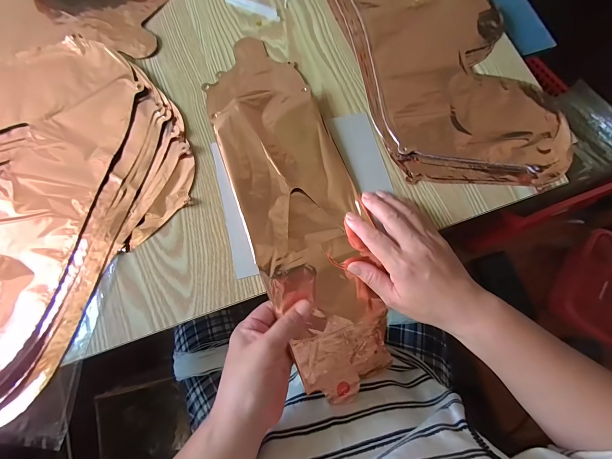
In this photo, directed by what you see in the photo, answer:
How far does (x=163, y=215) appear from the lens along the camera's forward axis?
32.0 centimetres

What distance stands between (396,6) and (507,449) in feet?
2.460

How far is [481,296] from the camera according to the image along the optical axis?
0.883 ft

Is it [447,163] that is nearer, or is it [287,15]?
[447,163]

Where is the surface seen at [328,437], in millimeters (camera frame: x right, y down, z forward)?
(22, 201, 281)

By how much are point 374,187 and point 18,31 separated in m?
0.516

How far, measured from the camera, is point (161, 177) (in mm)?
332

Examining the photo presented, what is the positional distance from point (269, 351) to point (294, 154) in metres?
0.210

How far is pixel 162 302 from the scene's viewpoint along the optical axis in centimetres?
29.5

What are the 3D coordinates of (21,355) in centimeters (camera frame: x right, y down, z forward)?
(-26.5, 11.7, 27.1)

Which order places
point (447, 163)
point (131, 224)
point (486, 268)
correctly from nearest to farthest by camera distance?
point (131, 224)
point (447, 163)
point (486, 268)

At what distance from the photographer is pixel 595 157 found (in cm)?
59.7

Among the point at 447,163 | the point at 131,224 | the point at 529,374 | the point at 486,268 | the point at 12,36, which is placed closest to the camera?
the point at 529,374

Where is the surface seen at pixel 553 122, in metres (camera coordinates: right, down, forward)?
(0.312, -0.135, 0.367)

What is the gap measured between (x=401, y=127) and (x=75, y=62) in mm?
415

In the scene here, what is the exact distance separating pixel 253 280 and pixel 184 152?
17.3cm

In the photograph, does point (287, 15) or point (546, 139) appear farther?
point (287, 15)

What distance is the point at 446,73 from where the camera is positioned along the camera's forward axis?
37.8 centimetres

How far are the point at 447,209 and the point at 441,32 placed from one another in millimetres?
254

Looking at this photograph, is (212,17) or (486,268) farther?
(486,268)

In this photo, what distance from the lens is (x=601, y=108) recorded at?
2.090 ft

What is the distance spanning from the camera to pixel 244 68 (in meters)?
0.375

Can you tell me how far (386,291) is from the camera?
0.949 feet
